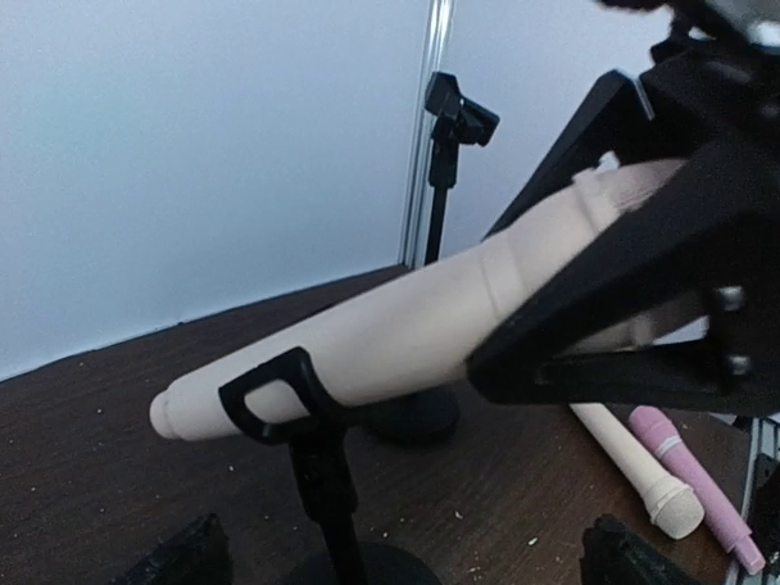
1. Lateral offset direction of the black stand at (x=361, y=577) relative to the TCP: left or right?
Left.
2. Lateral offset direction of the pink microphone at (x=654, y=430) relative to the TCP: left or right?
Right.
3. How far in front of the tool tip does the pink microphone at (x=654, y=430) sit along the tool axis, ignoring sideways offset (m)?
0.268m.
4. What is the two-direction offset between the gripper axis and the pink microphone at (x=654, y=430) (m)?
Right 0.278m / down 0.196m.
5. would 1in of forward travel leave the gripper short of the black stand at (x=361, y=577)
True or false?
True.
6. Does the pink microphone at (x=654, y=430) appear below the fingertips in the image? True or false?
False.
